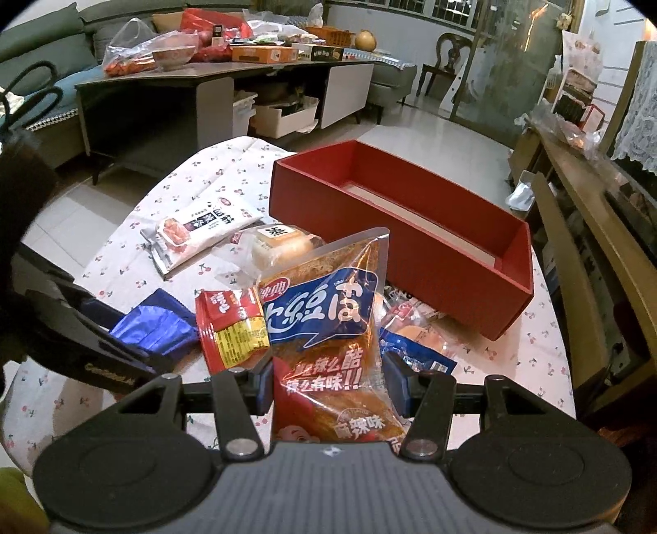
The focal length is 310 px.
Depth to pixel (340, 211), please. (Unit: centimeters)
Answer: 28.7 cm
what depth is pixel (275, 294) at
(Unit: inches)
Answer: 5.5 in
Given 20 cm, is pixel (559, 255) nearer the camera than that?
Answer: no
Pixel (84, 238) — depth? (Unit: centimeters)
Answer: 66.3 cm
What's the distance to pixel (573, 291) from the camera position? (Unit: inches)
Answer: 14.4 in
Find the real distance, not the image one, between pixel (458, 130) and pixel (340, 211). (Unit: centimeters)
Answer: 228.8 cm
